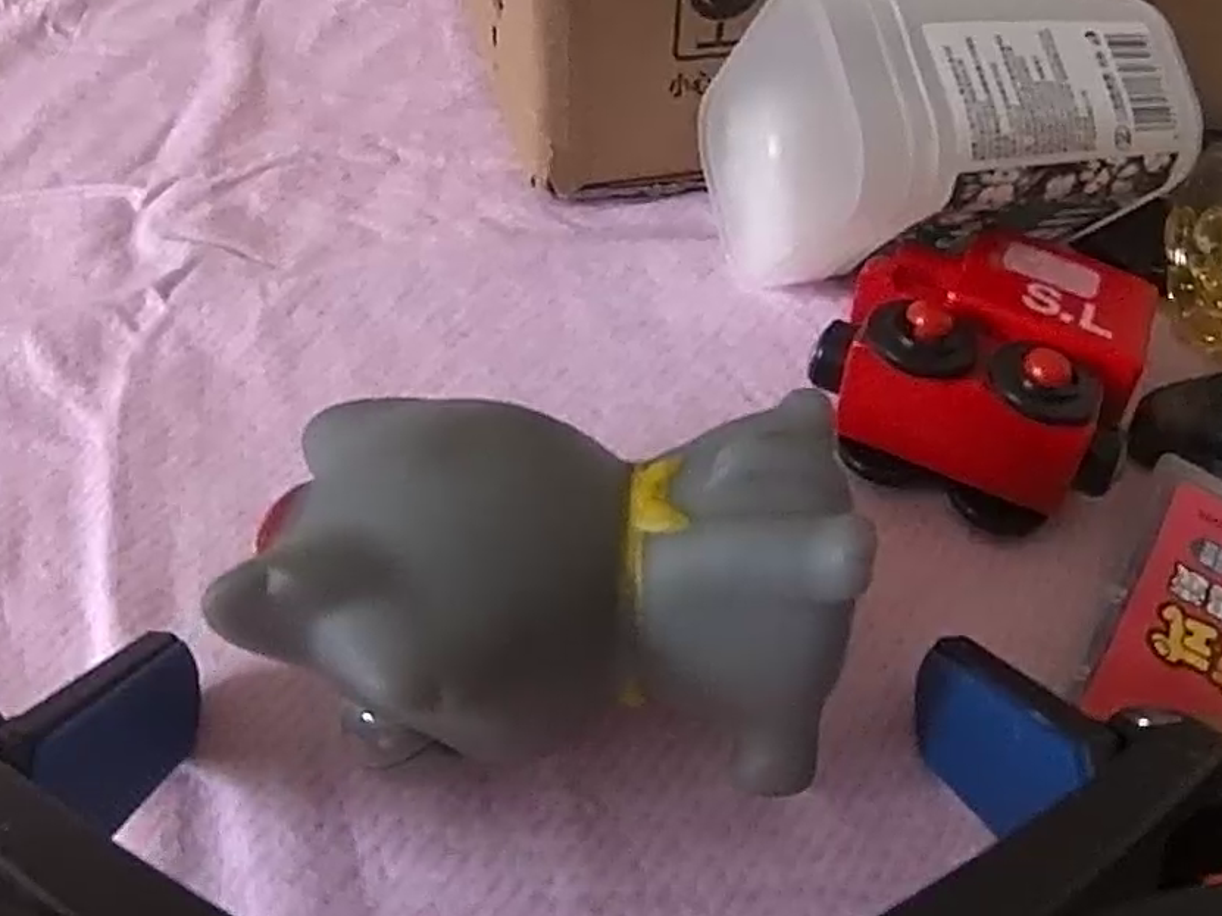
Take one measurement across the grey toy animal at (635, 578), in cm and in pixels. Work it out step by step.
True size ≈ 6.4 cm
Opposite edges: (258, 544), (857, 598)
Size in pixels = √((857 − 258)² + (598 − 544)²) = 601 px
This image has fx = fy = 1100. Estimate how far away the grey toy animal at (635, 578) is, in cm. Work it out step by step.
Distance = focal length × true size / size in pixels = 1100 × 6.4 / 601 = 11.7 cm
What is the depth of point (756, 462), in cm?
11.6
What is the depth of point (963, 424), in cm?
16.0
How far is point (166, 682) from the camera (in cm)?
12.8
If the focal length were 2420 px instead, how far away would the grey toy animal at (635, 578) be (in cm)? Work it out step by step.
Distance = focal length × true size / size in pixels = 2420 × 6.4 / 601 = 25.8 cm
